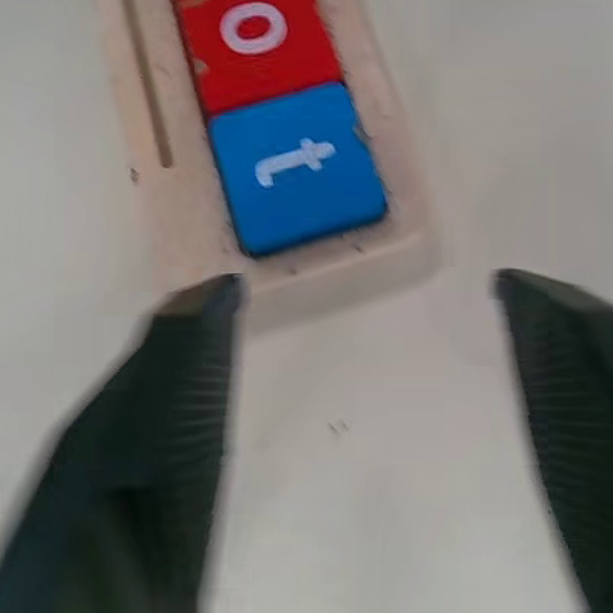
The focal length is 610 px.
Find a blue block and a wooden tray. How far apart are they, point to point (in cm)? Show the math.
Blue block: at (300, 181), depth ≈ 12.2 cm
Wooden tray: at (335, 272), depth ≈ 13.8 cm
Difference in the image plane ≈ 2.0 cm
Depth difference = 13.8 - 12.2 = 1.6 cm
Straight-line distance = √(difference in the image plane² + depth difference²) = √(2.0² + 1.6²) = 2.6 cm
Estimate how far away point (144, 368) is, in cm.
7.1
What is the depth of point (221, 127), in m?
0.12
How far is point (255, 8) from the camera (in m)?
0.13
